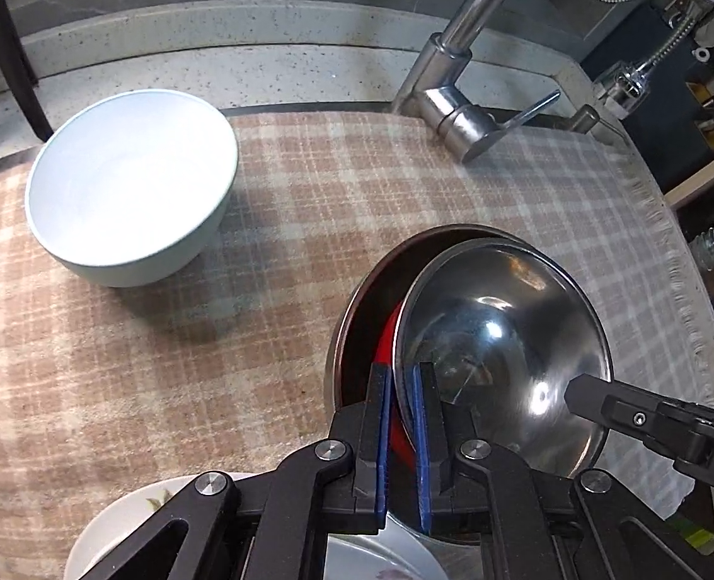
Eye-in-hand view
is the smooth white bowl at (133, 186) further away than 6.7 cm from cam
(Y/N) Y
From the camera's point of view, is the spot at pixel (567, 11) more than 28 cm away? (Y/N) Y
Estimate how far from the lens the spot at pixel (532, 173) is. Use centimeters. 32.2 cm
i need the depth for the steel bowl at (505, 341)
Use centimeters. 17.5 cm
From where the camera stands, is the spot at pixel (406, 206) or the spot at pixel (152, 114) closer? The spot at pixel (152, 114)
